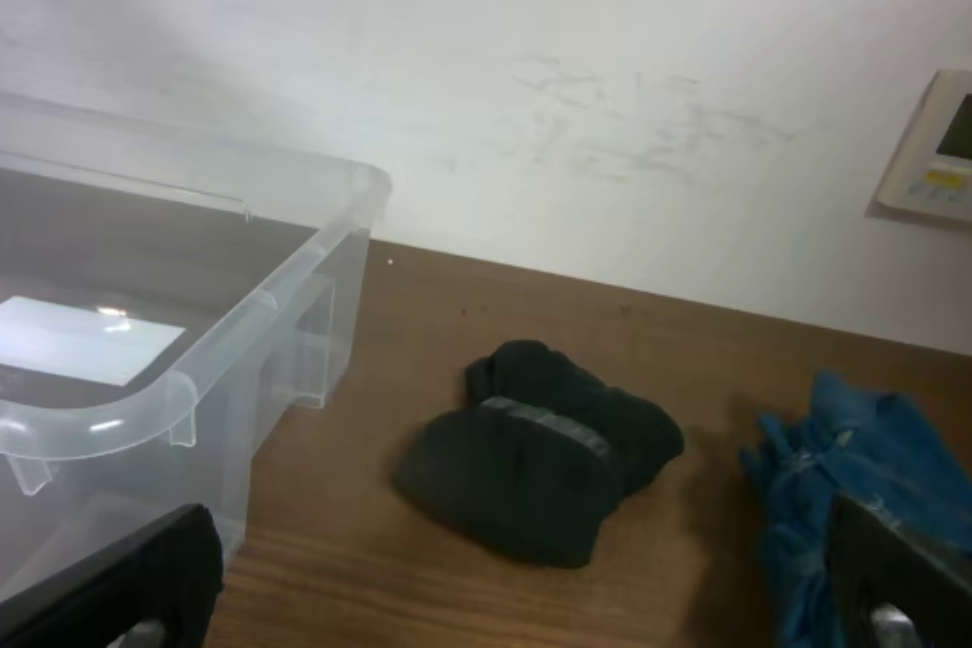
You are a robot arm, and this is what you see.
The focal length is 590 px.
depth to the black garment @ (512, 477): 0.296 m
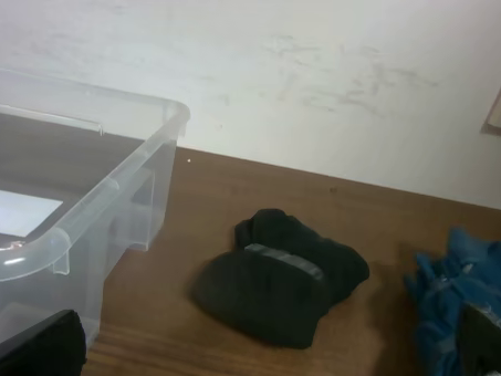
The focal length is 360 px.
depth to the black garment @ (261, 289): 0.299 m
